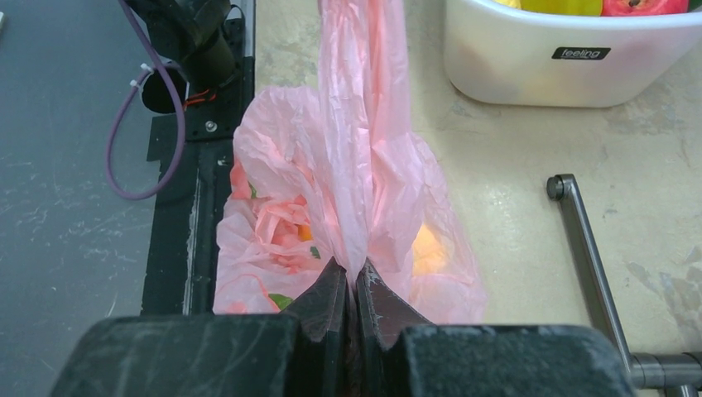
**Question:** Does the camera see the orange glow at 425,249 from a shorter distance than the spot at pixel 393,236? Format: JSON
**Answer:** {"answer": false}

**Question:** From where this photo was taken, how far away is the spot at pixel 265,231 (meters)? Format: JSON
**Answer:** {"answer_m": 0.262}

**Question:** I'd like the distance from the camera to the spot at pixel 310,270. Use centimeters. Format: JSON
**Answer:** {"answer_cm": 23.9}

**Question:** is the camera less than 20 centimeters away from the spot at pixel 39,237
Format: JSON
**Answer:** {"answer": false}

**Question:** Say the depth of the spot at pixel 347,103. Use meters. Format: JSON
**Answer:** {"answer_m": 0.117}

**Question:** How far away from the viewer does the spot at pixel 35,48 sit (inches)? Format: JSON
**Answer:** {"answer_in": 20.6}

